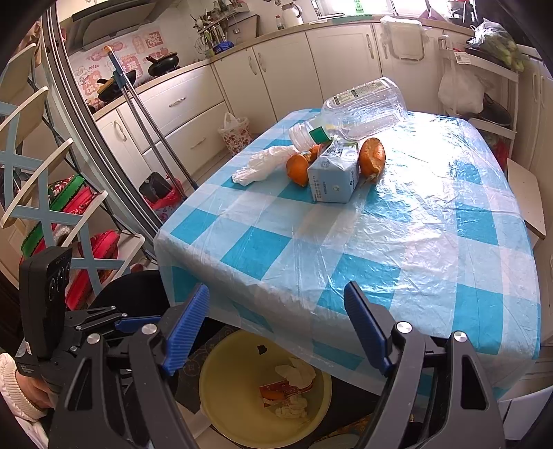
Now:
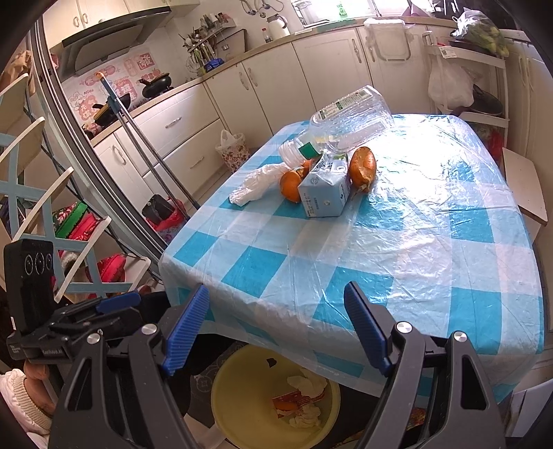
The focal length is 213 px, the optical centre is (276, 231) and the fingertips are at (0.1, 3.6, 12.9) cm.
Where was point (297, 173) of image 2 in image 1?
[304, 157]
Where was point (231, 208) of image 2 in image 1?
[234, 187]
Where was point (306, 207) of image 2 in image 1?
[313, 191]
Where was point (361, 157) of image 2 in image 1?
[371, 147]
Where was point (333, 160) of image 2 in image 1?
[343, 147]
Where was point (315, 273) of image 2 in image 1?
[321, 258]
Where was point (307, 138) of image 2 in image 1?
[318, 122]
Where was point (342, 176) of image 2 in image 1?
[353, 163]
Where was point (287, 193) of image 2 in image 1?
[294, 175]
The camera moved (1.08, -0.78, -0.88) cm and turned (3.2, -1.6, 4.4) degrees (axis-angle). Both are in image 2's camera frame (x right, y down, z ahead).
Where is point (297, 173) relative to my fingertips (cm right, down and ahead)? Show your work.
Same point in image 1: (304, 157)
Lens distortion: small
Corrected for the turn = (304, 157) rotated by (-3.2, 1.6, -4.4) degrees = (304, 168)
Shift in x = 304 - 297 = 7 px, too small to triangulate
Depth by eye ≈ 28.7 cm
Right of the camera ≈ 2.9 cm
Down from the camera ≈ -8.1 cm
Offset = (right, down, depth) - fingertips = (2.9, -8.1, 28.7) - (0.1, 3.6, 12.9) = (2.8, -11.7, 15.8) cm
Between the fingers? no
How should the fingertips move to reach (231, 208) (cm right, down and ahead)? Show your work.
Same point in image 1: (234, 187)
Lens distortion: small
Corrected for the turn = (234, 187) rotated by (-3.2, 1.6, -4.4) degrees = (238, 203)
Shift in x = 238 - 231 = 7 px, too small to triangulate
Depth by eye ≈ 32.6 cm
Right of the camera = (x - centre x) * depth / focal length = (231 - 276) * 32.6 / 213 = -6.9 cm
Down from the camera = (y - centre y) * depth / focal length = (208 - 231) * 32.6 / 213 = -3.5 cm
Offset = (right, down, depth) - fingertips = (-6.9, -3.5, 32.6) - (0.1, 3.6, 12.9) = (-7.0, -7.1, 19.7) cm
Between the fingers? no
